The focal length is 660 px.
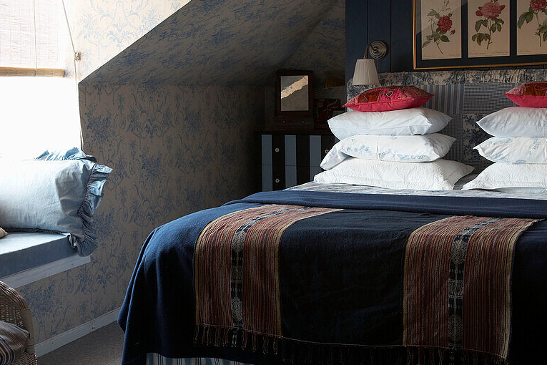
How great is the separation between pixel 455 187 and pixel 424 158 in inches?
8.2

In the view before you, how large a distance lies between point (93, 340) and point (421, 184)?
6.03ft

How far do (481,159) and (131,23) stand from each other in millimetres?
2087

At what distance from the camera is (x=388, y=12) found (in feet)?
13.3

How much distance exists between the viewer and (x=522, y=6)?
3.70 m

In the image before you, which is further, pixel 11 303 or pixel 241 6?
pixel 241 6

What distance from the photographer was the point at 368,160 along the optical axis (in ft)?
11.5

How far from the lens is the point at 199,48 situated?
3782 mm

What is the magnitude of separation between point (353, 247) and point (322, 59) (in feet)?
9.60

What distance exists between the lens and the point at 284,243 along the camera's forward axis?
220cm

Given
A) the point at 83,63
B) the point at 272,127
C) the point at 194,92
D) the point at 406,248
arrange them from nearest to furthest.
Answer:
1. the point at 406,248
2. the point at 83,63
3. the point at 194,92
4. the point at 272,127

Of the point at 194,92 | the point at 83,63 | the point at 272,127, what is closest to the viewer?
the point at 83,63

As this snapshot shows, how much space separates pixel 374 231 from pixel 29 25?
212 centimetres

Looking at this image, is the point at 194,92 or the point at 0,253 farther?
the point at 194,92

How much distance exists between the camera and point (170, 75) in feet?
13.0

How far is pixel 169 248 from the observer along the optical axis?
7.71ft

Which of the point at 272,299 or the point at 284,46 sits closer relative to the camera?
the point at 272,299

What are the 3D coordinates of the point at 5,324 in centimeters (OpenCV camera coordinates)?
(-87, 46, 216)

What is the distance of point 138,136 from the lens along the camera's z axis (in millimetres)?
3851

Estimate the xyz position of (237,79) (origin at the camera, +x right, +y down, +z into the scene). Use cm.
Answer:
(-25, -74, 471)

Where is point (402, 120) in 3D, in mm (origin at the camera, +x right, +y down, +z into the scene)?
(681, -326, 3499)

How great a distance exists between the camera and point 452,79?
389cm

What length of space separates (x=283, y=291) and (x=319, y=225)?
0.26m
